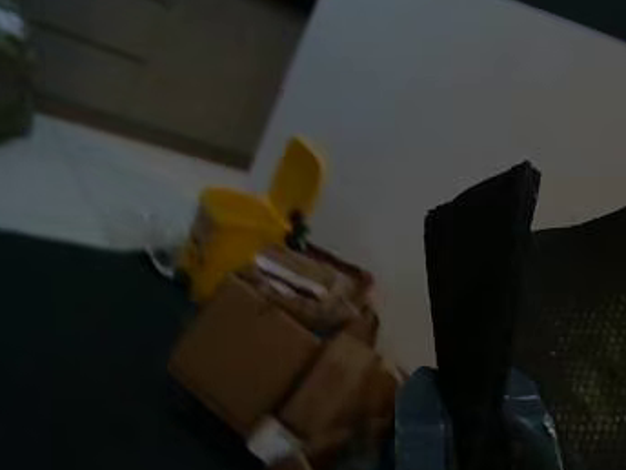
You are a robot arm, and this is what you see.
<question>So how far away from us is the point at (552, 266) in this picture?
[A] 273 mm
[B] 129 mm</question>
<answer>B</answer>
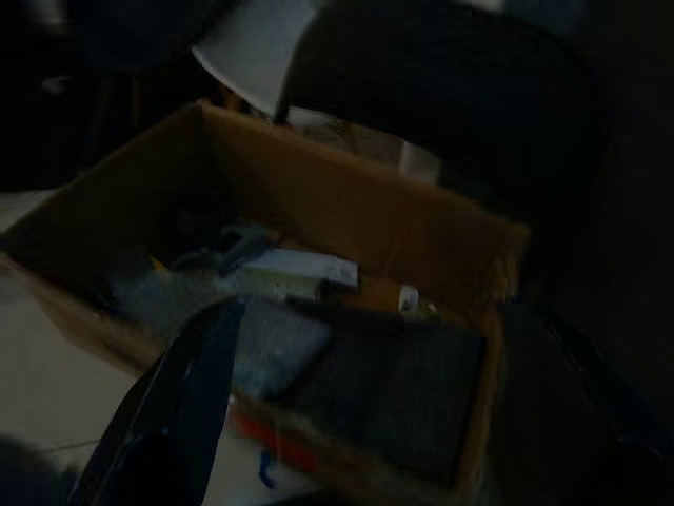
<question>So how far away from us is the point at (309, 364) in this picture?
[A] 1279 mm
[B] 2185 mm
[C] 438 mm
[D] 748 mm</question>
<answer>C</answer>
